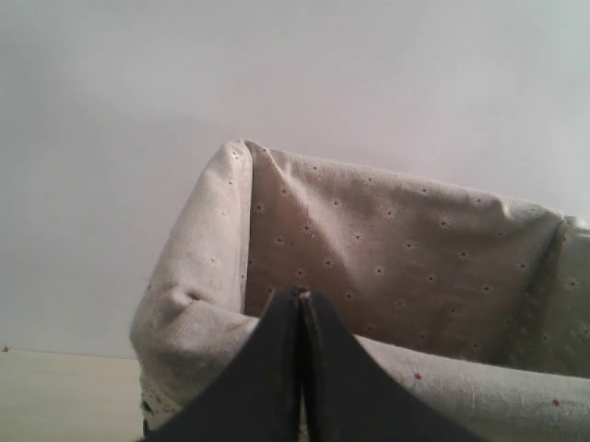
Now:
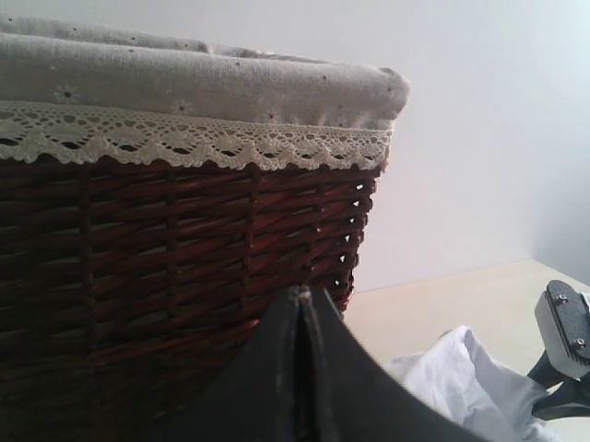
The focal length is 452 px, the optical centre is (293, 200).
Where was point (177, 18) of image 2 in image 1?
[417, 136]
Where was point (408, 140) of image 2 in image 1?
out of view
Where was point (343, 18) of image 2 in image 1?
[574, 140]
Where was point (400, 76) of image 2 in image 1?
out of view
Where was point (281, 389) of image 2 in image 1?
on the gripper
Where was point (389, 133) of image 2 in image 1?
out of view
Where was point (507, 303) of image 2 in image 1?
out of view
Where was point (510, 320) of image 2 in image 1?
out of view
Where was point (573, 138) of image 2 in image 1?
out of view
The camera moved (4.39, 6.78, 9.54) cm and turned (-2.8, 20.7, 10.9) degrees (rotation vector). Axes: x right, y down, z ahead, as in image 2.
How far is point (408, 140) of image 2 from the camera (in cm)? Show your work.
In image 1: out of view, so can't triangulate
Depth ≈ 67.7 cm
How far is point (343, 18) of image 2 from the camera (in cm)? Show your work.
In image 1: (574, 140)
Lens distortion: small
Without the rotation = (574, 140) rotated by (2.8, -20.7, -10.9) degrees = (369, 95)
Shift in y = 95 - 18 = 77 px
Pixels from centre = 95 - 200 = -105 px
Depth = (focal length × move down - pixels from centre × move ahead) / shift = (452 × 6.78 - (-105) × 9.54) / 77 = (3064.56 - (-1001.7)) / 77 = 4066.26 / 77 = 52.8 cm
